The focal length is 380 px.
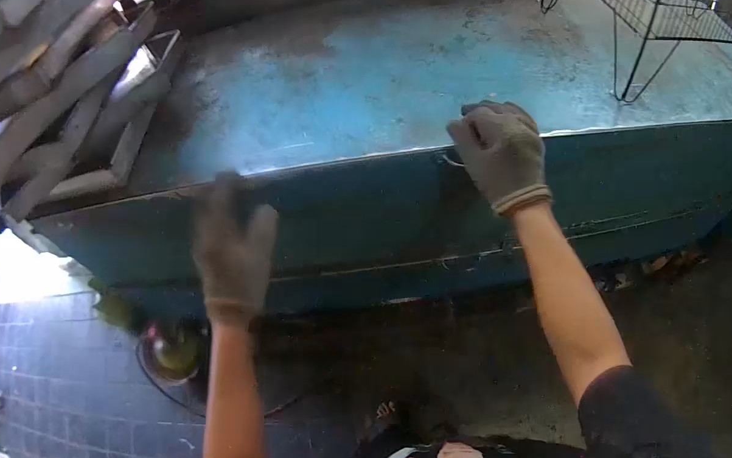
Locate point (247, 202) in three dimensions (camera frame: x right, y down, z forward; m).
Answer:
(-0.144, -0.030, 0.447)

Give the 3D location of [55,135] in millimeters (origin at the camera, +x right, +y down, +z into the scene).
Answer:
(-523, -143, 461)

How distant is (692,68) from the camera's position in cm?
54.0

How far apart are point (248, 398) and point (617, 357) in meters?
0.453

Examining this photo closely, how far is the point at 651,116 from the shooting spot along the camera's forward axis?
1.640ft

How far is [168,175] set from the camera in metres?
0.586

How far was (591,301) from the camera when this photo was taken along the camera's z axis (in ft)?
1.224

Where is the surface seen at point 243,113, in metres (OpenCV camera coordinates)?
(-0.222, -0.204, 0.633)

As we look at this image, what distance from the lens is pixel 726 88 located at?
0.508m

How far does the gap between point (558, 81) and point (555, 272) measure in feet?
1.209

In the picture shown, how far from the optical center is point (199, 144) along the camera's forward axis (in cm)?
61.2

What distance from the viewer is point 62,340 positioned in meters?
1.931

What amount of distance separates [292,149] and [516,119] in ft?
1.091

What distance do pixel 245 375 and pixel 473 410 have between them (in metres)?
1.139

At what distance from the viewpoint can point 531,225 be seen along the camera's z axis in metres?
0.436

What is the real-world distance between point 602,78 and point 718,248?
1251 mm

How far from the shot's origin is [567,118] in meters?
0.531

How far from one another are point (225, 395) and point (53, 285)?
272.6 centimetres
